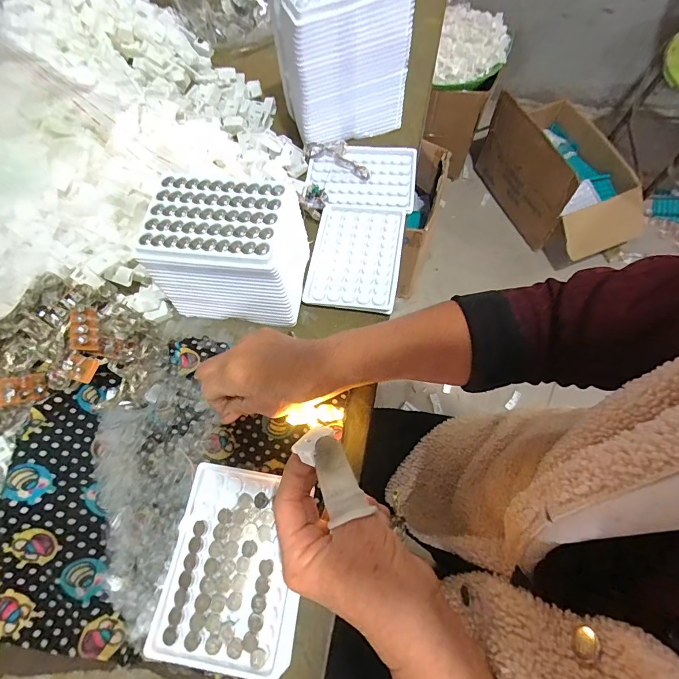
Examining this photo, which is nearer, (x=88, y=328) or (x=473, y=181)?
(x=88, y=328)

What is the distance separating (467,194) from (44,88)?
122.1cm

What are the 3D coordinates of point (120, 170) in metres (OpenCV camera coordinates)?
(-0.220, -0.169, 0.394)

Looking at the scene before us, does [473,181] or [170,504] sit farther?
[473,181]

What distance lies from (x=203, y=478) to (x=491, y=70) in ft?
4.320

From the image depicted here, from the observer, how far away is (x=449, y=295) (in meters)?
1.231

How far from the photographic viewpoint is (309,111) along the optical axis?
451mm

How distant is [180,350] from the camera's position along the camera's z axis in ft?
1.316

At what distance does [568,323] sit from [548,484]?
13.2 centimetres

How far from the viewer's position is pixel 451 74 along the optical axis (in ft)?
3.635

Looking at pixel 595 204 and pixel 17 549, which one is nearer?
pixel 17 549

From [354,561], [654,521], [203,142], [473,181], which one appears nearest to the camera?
[654,521]

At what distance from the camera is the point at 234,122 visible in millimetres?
506

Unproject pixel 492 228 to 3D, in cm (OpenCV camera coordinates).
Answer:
(51.0, -36.9, 131.2)

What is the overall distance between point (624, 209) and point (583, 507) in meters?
1.256

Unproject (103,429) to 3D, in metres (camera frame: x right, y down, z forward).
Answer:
(-0.219, 0.083, 0.365)

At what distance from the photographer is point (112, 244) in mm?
413

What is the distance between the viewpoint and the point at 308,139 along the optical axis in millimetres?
484

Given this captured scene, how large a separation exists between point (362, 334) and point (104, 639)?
30.7 centimetres

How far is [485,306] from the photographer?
1.140 feet

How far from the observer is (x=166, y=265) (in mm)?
354

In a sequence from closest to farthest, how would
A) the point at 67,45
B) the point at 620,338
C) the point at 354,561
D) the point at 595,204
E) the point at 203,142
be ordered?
the point at 354,561 < the point at 620,338 < the point at 203,142 < the point at 67,45 < the point at 595,204

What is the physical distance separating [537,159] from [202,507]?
1.179 meters
